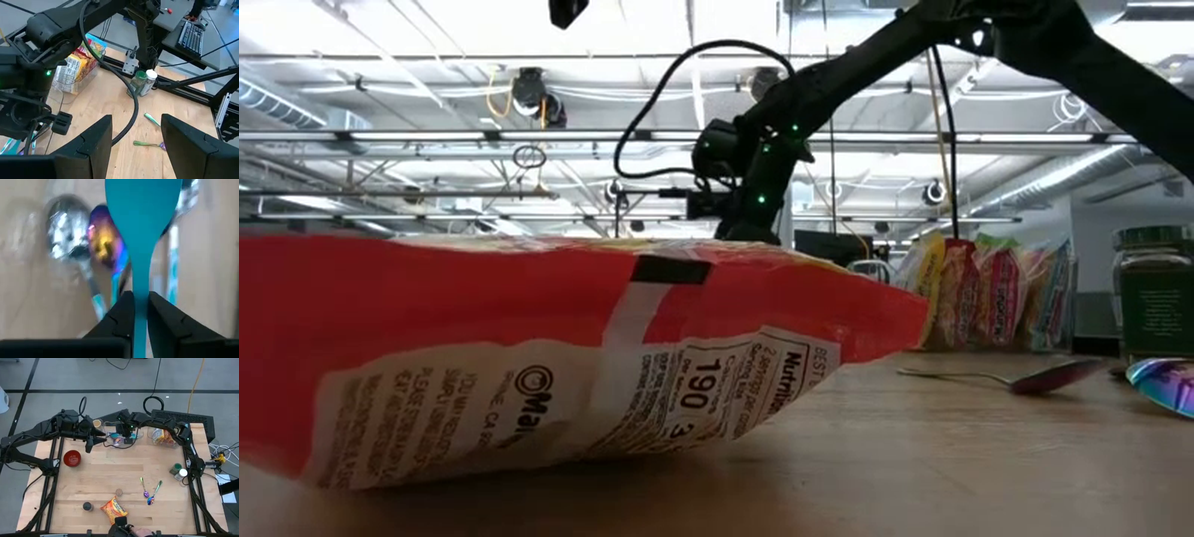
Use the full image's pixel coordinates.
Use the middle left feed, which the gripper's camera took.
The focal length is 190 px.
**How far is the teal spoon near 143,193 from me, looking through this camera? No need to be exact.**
The camera is 4 in from the teal spoon near 143,193.

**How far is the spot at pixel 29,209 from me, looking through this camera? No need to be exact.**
The camera is 6 in from the spot at pixel 29,209.

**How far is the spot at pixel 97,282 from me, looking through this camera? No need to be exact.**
The camera is 6 in from the spot at pixel 97,282.

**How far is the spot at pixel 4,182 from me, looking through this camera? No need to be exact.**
The camera is 6 in from the spot at pixel 4,182.

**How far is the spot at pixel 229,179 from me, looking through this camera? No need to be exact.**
The camera is 7 in from the spot at pixel 229,179.

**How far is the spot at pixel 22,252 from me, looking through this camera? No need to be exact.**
The camera is 6 in from the spot at pixel 22,252.

